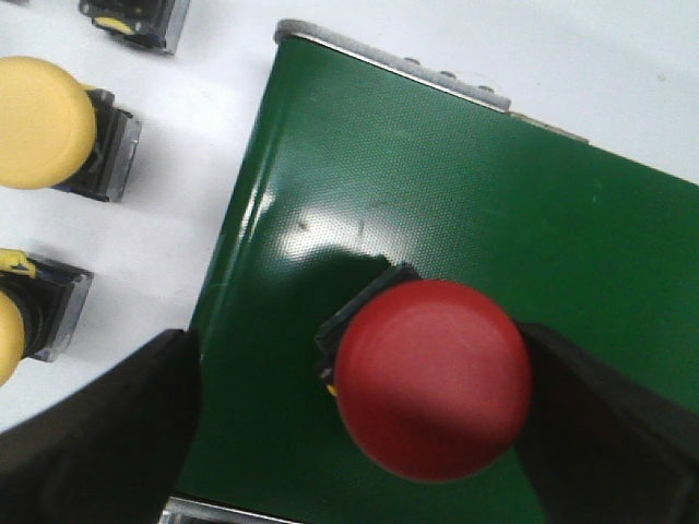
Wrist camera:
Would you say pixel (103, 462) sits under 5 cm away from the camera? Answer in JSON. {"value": false}
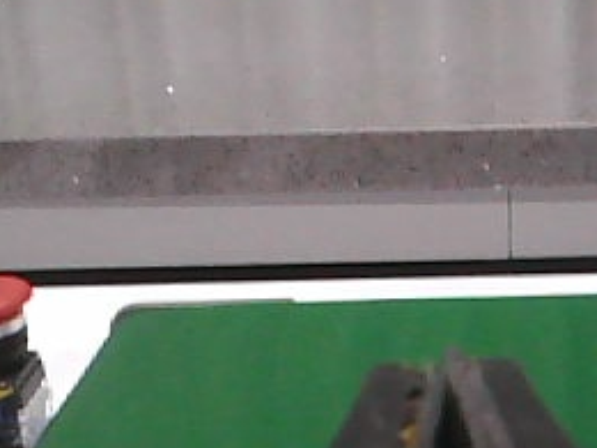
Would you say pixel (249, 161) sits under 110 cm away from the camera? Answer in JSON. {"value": true}
